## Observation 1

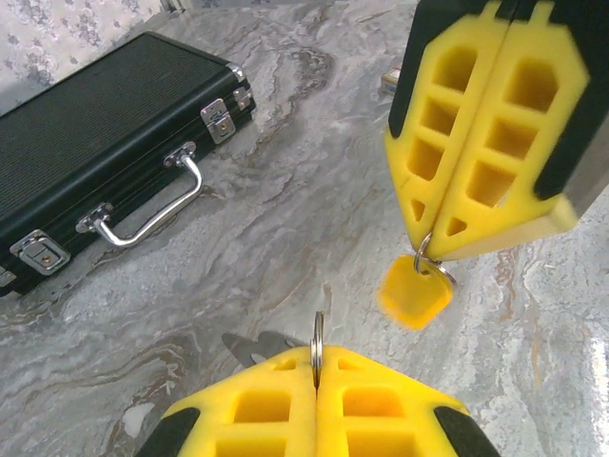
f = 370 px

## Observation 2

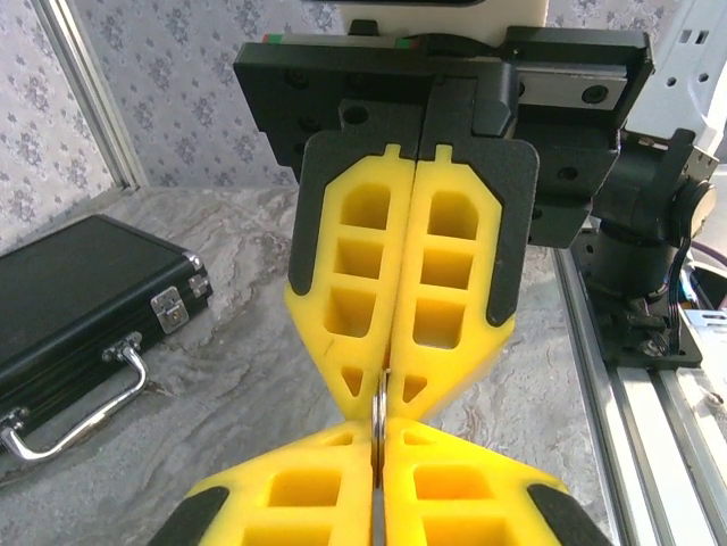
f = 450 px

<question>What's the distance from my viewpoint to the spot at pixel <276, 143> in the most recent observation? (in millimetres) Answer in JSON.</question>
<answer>{"value_mm": 135}</answer>
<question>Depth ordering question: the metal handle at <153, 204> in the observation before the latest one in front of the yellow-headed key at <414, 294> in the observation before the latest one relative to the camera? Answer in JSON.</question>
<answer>{"value": false}</answer>
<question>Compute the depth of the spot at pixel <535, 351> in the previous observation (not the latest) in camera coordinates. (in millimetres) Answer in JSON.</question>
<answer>{"value_mm": 216}</answer>
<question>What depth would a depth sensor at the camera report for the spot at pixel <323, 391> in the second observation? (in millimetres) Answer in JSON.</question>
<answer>{"value_mm": 357}</answer>
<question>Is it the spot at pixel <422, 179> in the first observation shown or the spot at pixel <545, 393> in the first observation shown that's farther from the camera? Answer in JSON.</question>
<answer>{"value": "spot at pixel <545, 393> in the first observation shown"}</answer>
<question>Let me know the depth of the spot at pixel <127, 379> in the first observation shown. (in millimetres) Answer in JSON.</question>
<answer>{"value_mm": 259}</answer>
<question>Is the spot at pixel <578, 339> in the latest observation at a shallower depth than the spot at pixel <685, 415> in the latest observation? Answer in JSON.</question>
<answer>{"value": false}</answer>
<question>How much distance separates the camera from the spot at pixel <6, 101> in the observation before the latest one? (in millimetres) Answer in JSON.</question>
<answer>{"value_mm": 521}</answer>
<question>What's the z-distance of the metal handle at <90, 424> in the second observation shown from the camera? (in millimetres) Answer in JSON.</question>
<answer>{"value_mm": 342}</answer>
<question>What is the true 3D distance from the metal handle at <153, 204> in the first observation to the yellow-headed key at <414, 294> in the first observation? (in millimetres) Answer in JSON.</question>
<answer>{"value_mm": 313}</answer>
